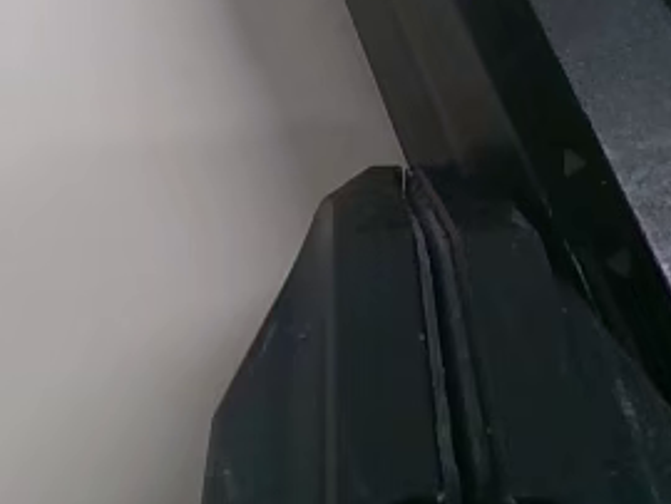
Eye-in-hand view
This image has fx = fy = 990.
**Question:** How far apart, point to point, are the surface at (441, 150) and the surface at (26, 53)? (Unit: cm)
**Answer:** About 5.0 centimetres.

**Question:** Estimate how far the surface at (535, 319) lies from the surface at (8, 366) in the physical scene. (Unit: cm)
**Answer:** About 5.3 centimetres.

**Question:** Give the depth of the surface at (8, 366) relative to the camera. (Unit: cm)
**Answer:** About 9.7 centimetres.

**Question:** What's the distance to the surface at (535, 319) from the camera position? (Unit: cm)
**Answer:** About 7.1 centimetres.

**Question:** Measure how far the surface at (428, 254) and the surface at (513, 21) are from each other. (Unit: cm)
**Answer:** About 2.4 centimetres.

**Question:** is the surface at (26, 53) more distant from the lens than the surface at (513, 21)
**Answer:** Yes.

**Question:** I'd like the distance from the camera to the surface at (547, 363). (Unit: cm)
**Answer:** About 6.8 centimetres.

